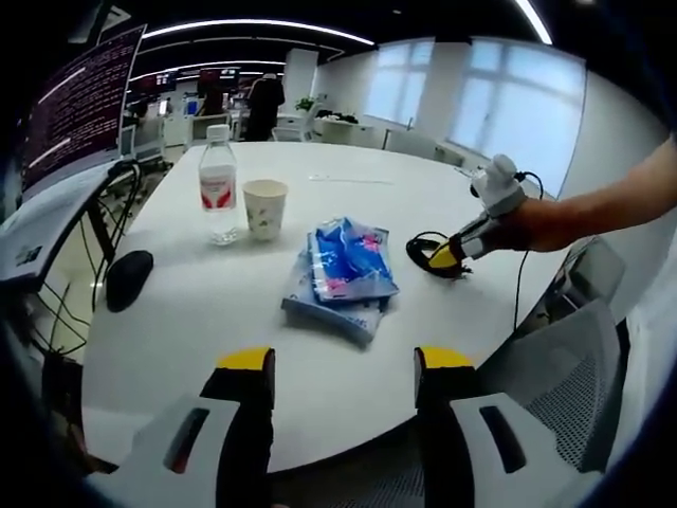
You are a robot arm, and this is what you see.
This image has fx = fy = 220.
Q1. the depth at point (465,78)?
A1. about 200.6 centimetres

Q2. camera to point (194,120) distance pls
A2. about 159.5 centimetres

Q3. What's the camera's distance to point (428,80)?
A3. about 253.6 centimetres

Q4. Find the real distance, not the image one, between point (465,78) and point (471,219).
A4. about 293.3 centimetres

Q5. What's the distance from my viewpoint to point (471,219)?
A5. about 60.9 centimetres

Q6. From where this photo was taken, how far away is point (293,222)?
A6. about 39.3 centimetres

